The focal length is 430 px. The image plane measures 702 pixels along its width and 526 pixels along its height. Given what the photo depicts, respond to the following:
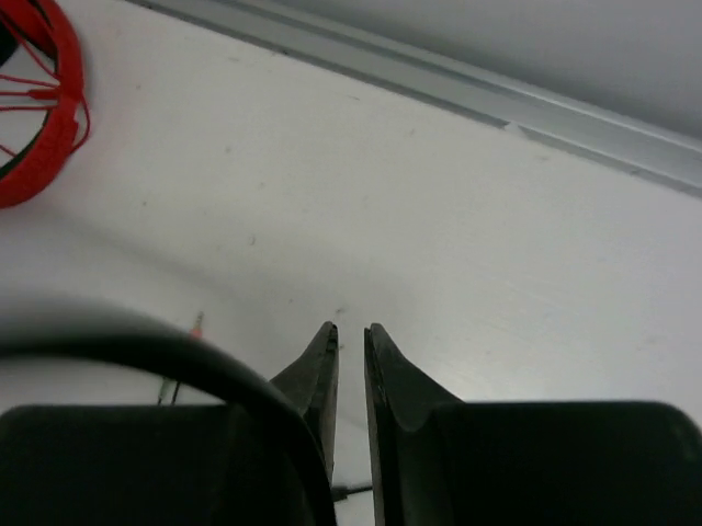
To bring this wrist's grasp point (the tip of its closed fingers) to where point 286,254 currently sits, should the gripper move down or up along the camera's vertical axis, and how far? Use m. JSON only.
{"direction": "up", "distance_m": 0.032}

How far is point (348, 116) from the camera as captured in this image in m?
0.354

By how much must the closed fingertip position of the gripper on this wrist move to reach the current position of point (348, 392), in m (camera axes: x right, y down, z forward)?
(-0.004, 0.068, 0.161)

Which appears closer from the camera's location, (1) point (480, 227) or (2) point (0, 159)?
(1) point (480, 227)

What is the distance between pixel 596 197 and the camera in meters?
0.326

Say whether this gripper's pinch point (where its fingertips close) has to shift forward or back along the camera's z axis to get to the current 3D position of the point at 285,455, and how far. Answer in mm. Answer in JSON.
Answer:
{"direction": "back", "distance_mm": 101}

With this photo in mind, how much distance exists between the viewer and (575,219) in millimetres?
323

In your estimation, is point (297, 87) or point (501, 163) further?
point (297, 87)

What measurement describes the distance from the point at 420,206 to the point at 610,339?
0.166 m

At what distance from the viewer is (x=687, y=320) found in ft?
0.993

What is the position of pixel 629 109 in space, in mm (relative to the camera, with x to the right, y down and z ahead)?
(232, -133, 362)

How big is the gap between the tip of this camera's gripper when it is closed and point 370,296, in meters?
0.174

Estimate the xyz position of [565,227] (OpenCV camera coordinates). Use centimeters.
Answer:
(15.7, -2.9, 32.3)

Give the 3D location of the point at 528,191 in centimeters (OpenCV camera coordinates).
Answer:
(13.2, -5.7, 33.0)

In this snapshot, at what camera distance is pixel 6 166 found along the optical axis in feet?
1.072

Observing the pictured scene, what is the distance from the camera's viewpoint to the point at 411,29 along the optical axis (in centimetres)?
38.3

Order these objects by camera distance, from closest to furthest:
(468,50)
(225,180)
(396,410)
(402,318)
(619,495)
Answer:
(619,495), (396,410), (402,318), (225,180), (468,50)

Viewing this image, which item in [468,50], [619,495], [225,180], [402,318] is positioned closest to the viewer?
[619,495]

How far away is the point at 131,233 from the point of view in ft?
1.139

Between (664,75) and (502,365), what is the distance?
0.251 meters

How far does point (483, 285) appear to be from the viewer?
318mm

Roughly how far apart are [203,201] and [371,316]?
16.4cm

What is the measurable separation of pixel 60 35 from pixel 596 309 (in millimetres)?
459

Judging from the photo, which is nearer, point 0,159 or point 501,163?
point 501,163

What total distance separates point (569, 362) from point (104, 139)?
0.412 m

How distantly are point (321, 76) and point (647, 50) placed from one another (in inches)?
9.71

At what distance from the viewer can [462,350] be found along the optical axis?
31.0cm
